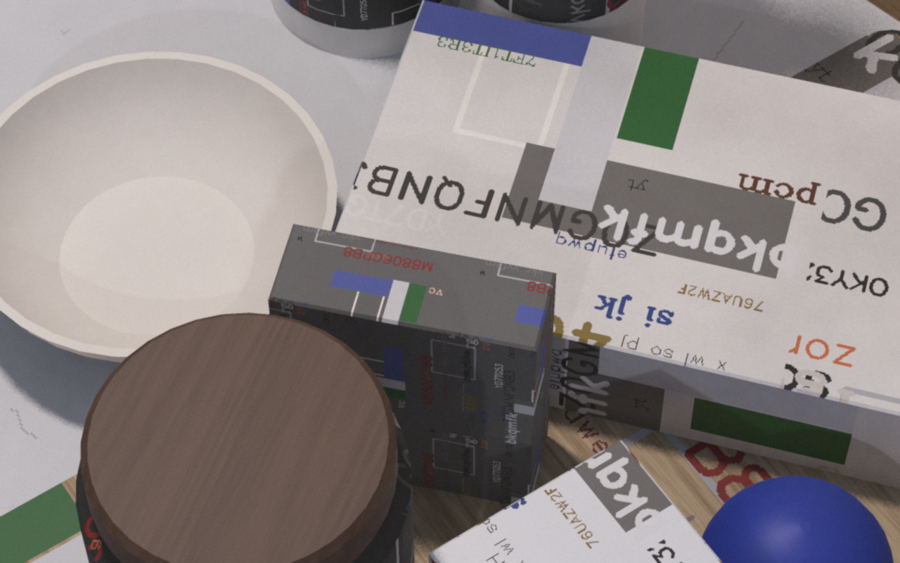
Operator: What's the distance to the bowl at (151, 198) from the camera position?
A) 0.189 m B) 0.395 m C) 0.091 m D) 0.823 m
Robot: D
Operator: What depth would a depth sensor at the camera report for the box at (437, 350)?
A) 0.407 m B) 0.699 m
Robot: B
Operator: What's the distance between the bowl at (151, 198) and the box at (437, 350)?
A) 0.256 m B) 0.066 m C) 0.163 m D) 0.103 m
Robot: C
